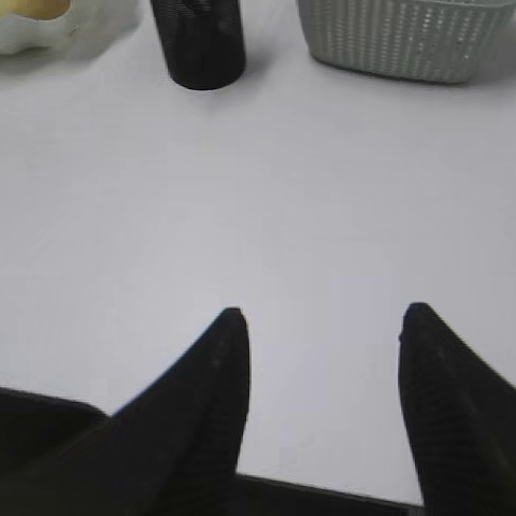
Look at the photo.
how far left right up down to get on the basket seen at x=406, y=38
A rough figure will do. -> Correction is 8 cm to the right and 4 cm up.
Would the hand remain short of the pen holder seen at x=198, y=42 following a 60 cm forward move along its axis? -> No
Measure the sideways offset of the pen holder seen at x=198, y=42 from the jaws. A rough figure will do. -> About 10 cm to the left.
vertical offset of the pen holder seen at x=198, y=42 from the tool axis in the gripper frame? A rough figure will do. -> That's 4 cm up, gripper frame.
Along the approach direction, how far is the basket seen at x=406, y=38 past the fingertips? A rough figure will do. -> The basket seen at x=406, y=38 is 38 cm ahead.
